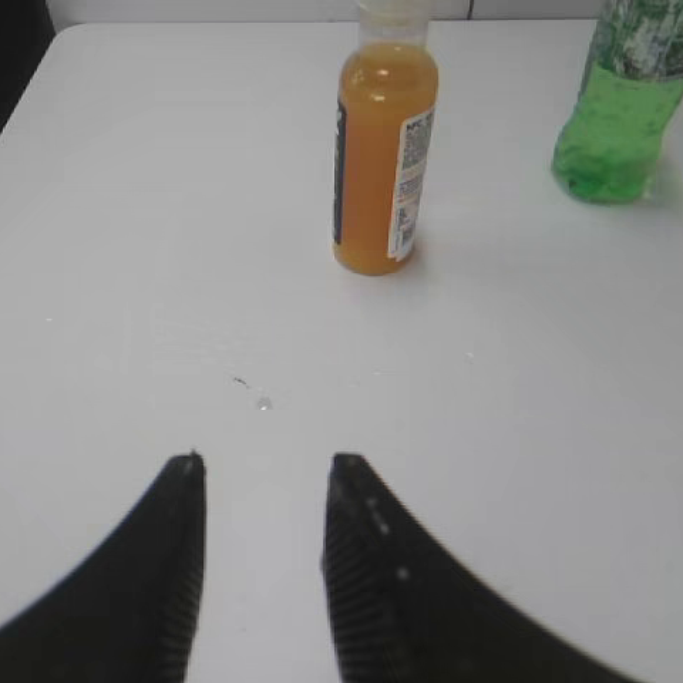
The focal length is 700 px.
Which way in the image should the gripper move, vertically, to close in on the green bottle @ (646,46)? Reply with up or down. up
If the camera stays put, does the green bottle @ (646,46) need to go right or left to end up horizontally centred? left
Does the gripper move toward the orange juice bottle @ (390,78) when it travels right? True or false? True.
